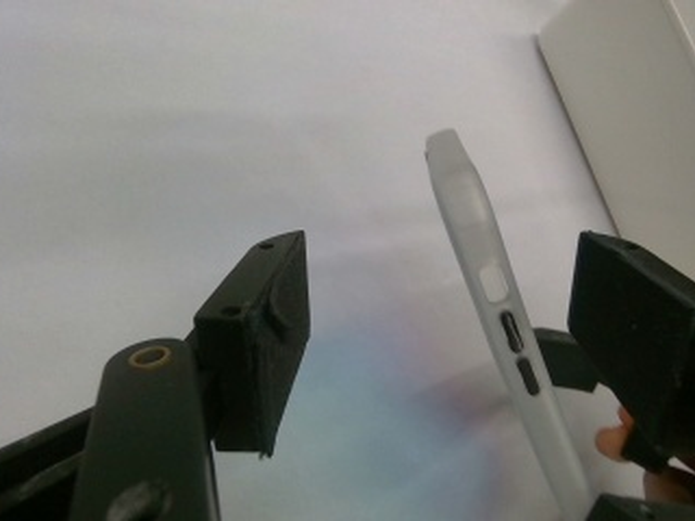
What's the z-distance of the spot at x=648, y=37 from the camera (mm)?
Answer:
292 mm.
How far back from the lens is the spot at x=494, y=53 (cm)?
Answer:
33.1 cm.
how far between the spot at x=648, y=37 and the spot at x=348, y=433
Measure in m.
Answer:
0.311 m.
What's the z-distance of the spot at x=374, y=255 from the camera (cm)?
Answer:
22.3 cm.
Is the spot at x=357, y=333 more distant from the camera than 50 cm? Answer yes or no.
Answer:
No.
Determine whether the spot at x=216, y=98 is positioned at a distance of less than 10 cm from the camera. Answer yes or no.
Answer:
No.
